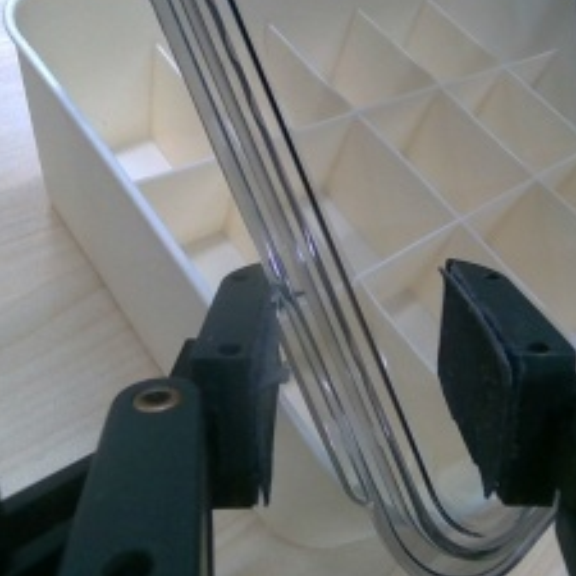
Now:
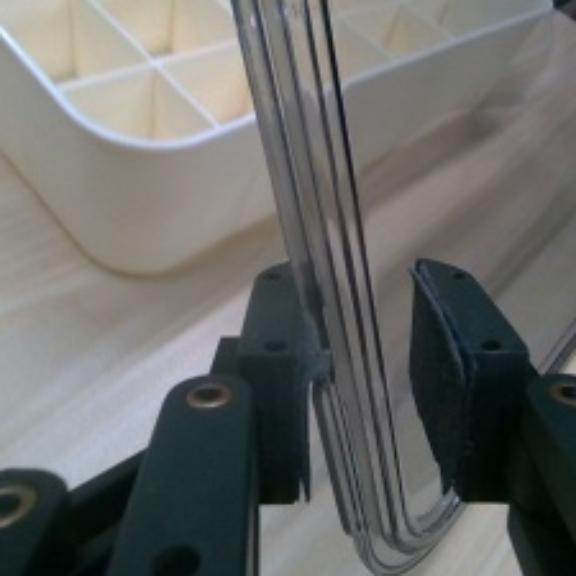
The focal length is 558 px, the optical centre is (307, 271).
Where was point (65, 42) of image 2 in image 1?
[223, 205]
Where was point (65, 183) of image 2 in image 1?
hidden
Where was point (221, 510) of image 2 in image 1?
on the gripper
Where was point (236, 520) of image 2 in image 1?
on the gripper
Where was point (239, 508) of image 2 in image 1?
on the gripper
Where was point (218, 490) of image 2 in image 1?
on the gripper
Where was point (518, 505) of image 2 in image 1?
on the gripper
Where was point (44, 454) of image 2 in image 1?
out of view
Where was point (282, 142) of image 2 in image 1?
moved
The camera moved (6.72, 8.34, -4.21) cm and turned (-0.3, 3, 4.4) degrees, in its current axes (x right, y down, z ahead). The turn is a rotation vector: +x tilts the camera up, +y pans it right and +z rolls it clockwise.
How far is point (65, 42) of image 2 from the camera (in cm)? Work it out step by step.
Match in image 1: (223, 205)
Lens distortion: small
With the camera's turn undone = (223, 205) rotated by (0.3, -3, -4.4) degrees = (188, 209)
Parallax in y = 209 − 42 = 167 px
Pixels from centre = 209 − 271 = -62 px
Depth = (focal length × move down − pixels from centre × move ahead) ÷ parallax = (558 × 8.34 − (-62) × (-4.21)) ÷ 167 = (4653.72 − 261.02) ÷ 167 = 4392.7 ÷ 167 = 26.3 cm
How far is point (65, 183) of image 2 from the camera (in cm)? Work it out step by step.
Match in image 1: hidden, so can't triangulate
Estimated depth ≈ 19.3 cm
